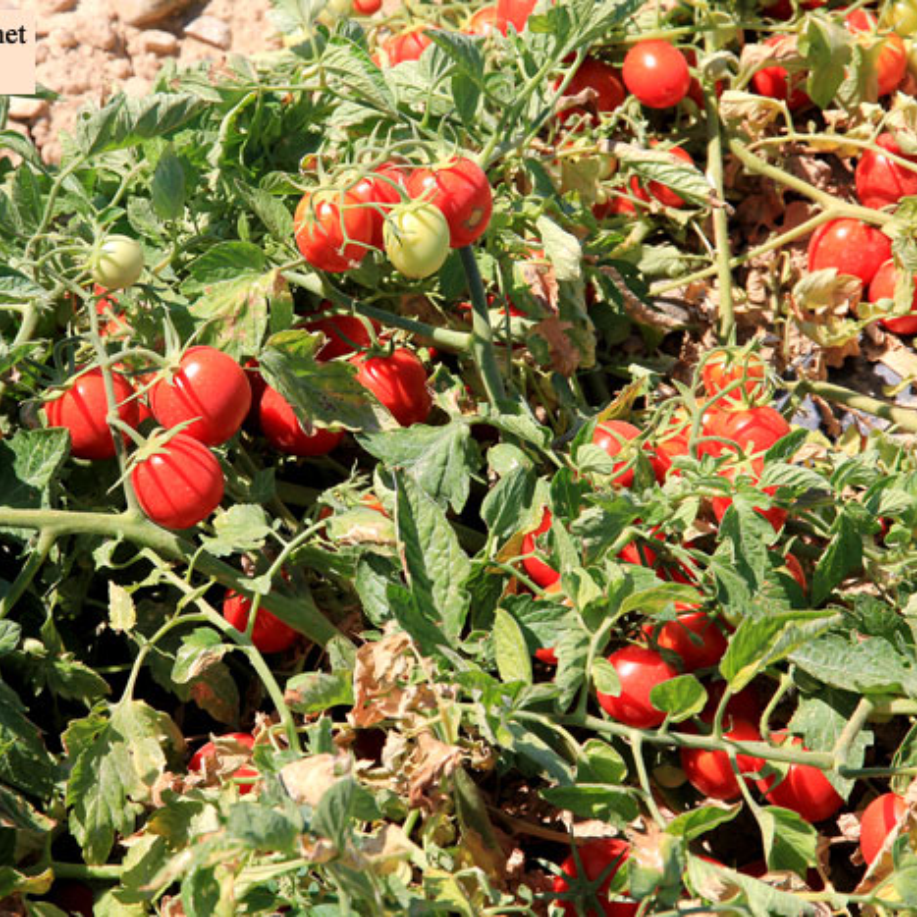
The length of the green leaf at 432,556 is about 3.4 inches.
